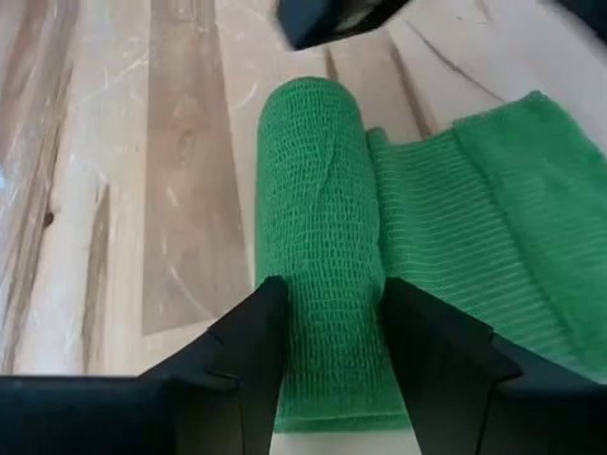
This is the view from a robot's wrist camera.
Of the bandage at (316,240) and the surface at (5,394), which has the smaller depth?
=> the surface at (5,394)
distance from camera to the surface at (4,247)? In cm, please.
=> 16.9 centimeters
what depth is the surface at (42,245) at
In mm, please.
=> 166 millimeters
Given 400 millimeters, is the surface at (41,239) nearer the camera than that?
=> yep
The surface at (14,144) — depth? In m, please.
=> 0.201 meters
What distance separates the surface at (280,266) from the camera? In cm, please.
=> 11.7 centimeters
